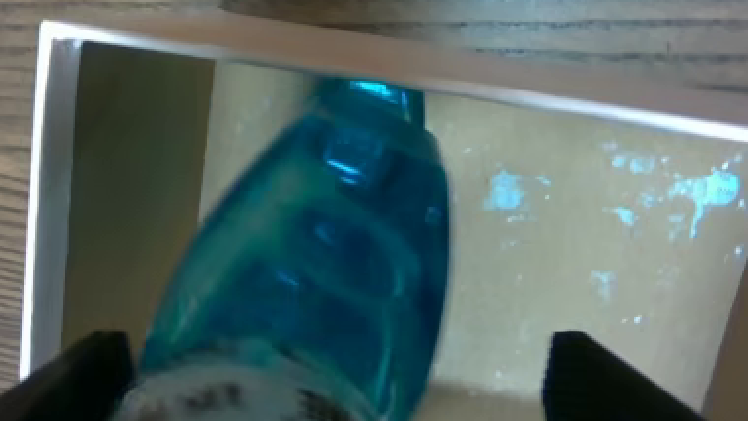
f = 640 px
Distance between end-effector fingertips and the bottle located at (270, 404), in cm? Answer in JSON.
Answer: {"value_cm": 2.7}
